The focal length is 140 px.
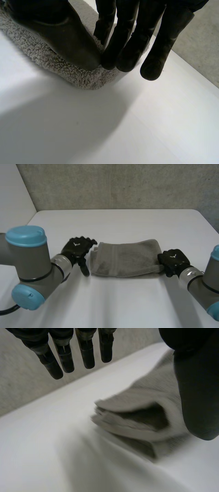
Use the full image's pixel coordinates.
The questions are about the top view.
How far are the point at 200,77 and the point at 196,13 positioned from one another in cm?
25.7

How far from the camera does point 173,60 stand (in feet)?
1.69

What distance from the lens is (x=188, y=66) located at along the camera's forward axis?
0.56 metres

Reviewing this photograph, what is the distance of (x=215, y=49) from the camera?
529mm

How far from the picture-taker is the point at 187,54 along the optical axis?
1.920 feet

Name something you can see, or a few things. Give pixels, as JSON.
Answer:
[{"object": "towel", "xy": [46, 59]}]

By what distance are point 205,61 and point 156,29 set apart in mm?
252

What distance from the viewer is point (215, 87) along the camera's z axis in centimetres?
55.4

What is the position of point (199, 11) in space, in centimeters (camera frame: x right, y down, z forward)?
(35.6, -27.1, 52.0)

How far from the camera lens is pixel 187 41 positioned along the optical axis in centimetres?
57.1

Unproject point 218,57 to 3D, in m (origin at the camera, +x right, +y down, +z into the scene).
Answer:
(0.439, -0.093, 0.531)

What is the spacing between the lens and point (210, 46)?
53.5 cm

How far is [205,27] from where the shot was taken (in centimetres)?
52.5
